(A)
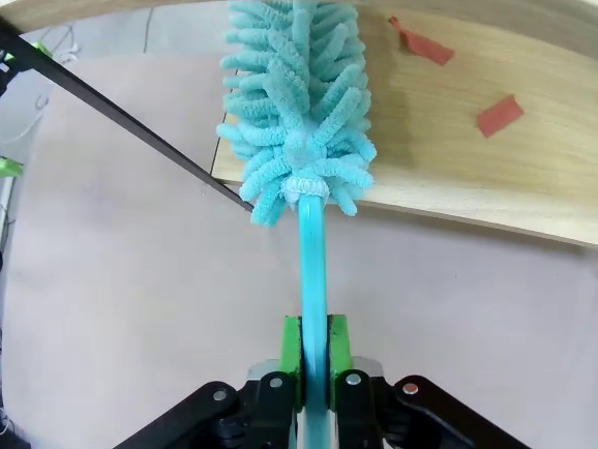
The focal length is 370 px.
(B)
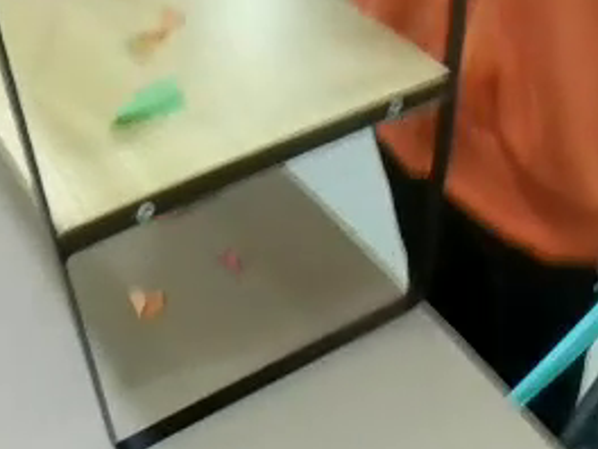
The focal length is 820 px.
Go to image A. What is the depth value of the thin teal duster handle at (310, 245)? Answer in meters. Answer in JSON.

{"result_m": 0.134}

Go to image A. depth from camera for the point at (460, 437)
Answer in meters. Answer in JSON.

{"result_m": 0.078}

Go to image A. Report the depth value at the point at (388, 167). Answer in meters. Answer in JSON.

{"result_m": 0.224}

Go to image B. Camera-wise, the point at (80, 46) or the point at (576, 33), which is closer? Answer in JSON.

{"result": "point at (80, 46)"}

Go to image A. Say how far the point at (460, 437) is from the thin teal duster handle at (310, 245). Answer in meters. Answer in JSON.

{"result_m": 0.082}

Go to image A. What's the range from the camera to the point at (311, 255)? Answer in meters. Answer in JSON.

{"result_m": 0.133}

